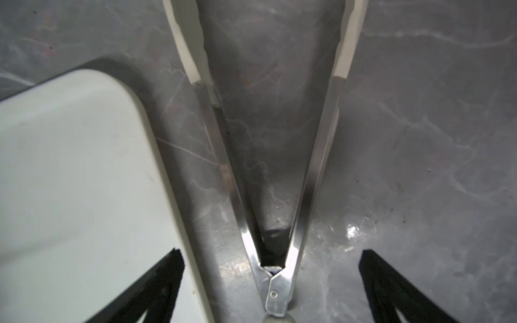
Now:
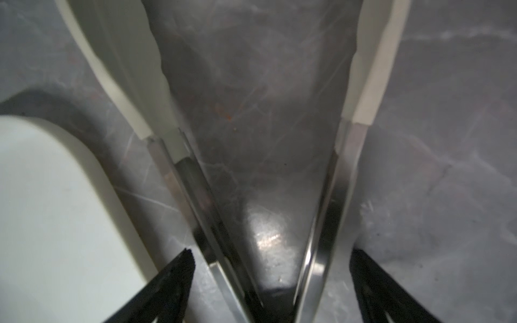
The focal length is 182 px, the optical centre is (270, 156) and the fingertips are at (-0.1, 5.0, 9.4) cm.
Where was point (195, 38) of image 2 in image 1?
[229, 27]
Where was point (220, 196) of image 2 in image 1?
[236, 145]
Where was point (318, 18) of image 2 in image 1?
[315, 19]
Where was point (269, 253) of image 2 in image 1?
[271, 196]
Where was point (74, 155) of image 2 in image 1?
[134, 102]
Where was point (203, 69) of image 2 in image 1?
[233, 49]
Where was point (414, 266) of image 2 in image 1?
[386, 209]
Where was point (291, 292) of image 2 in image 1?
[286, 233]
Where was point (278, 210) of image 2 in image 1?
[280, 159]
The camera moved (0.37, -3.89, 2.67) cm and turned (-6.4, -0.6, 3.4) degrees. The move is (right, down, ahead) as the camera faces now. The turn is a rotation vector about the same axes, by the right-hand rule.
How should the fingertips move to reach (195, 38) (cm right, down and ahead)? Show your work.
Match in image 1: (229, 27)
Lens distortion: small, but non-square pixels can throw off triangulation
Estimated depth: about 8.1 cm
Right of the camera: about -3.4 cm
Down from the camera: about -4.9 cm
Offset = (right, down, depth) - fingertips = (-3.4, -4.9, 8.1) - (-0.1, 5.0, 9.4) = (-3.3, -9.9, -1.3) cm
Between the fingers? no
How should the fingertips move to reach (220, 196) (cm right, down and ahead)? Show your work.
Match in image 1: (236, 145)
Lens distortion: small
Corrected for the turn = (236, 145) rotated by (6.4, 0.6, -3.4) degrees = (236, 126)
Disparity in y = 126 - 196 = -70 px
Pixels from centre = 126 - 156 = -30 px
Depth = (focal length * move down - pixels from centre * move ahead) / disparity = (182 * (-3.89) - (-30) * 2.67) / (-70) = (-707.98 - (-80.1)) / (-70) = -627.88 / (-70) = 9.0 cm
Right of the camera = (x - centre x) * depth / focal length = (220 - 270) * 9.0 / 182 = -2.5 cm
Down from the camera = (y - centre y) * depth / focal length = (196 - 156) * 9.0 / 182 = 2.0 cm
Offset = (right, down, depth) - fingertips = (-2.5, 2.0, 9.0) - (-0.1, 5.0, 9.4) = (-2.4, -3.0, -0.4) cm
Between the fingers? no
